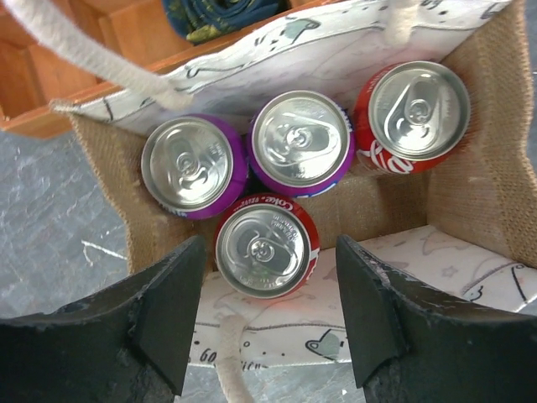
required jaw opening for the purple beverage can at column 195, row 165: 6 cm
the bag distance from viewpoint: 18 cm
